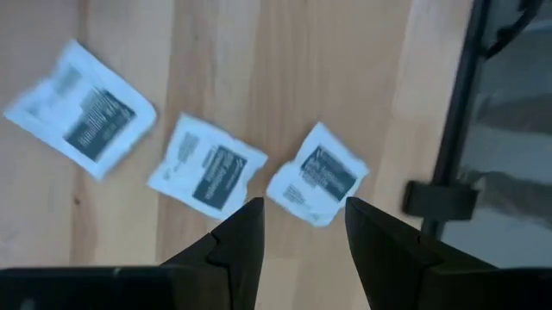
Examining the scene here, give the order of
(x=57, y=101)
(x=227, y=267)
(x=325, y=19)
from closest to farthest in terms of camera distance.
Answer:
1. (x=227, y=267)
2. (x=57, y=101)
3. (x=325, y=19)

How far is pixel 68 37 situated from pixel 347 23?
0.16 meters

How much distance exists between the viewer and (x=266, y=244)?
0.609 ft

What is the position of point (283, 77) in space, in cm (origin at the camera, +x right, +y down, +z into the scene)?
(0.3, -4.9, 17.1)

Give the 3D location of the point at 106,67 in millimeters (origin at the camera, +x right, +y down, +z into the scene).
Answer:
(-93, -50, 150)

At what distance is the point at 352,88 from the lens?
0.18m

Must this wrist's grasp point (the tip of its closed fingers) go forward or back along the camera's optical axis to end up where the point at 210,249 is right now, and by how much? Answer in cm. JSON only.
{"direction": "back", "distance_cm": 4.4}

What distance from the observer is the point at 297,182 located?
17.9cm

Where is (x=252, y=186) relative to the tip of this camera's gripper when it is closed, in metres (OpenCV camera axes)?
(-0.027, -0.002, 0.067)

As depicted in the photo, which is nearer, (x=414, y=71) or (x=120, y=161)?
(x=120, y=161)

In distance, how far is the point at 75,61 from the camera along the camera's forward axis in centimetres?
14.7

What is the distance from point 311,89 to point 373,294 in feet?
0.41

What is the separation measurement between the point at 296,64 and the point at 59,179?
0.15m

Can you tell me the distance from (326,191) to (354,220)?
0.09 m

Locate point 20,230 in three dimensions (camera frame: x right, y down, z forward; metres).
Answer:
(-0.145, 0.040, 0.155)

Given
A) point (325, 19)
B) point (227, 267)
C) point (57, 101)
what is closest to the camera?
point (227, 267)

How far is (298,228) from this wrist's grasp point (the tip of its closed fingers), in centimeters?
8.4

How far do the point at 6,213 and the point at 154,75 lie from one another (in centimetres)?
11.2

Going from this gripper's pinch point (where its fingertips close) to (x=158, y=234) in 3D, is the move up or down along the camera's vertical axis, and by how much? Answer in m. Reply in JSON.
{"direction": "down", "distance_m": 0.028}

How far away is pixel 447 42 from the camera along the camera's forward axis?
18.8cm

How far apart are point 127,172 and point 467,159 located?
0.754 feet

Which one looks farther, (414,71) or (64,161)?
(414,71)

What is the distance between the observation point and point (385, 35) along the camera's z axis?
0.587ft

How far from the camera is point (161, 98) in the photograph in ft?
0.52

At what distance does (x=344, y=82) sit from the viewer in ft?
0.59

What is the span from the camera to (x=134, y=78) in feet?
0.51
